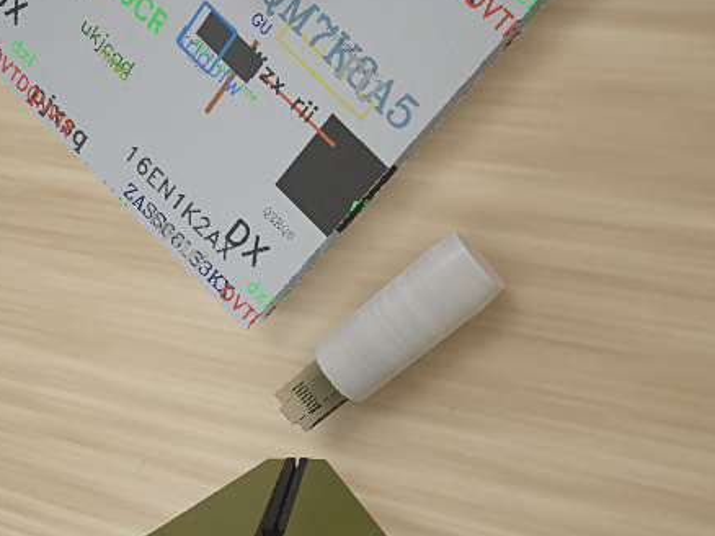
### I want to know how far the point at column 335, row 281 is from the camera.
Approximately 12.9 centimeters.

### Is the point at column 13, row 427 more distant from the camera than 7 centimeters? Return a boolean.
True

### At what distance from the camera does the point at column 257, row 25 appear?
Approximately 11.5 centimeters.

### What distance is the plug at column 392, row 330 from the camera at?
Approximately 11.3 centimeters.

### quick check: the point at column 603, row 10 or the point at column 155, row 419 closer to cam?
The point at column 603, row 10.

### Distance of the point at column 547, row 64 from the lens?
Approximately 10.8 centimeters.

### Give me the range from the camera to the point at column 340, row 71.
Approximately 11.1 centimeters.

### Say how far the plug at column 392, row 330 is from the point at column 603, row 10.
Approximately 7.4 centimeters.

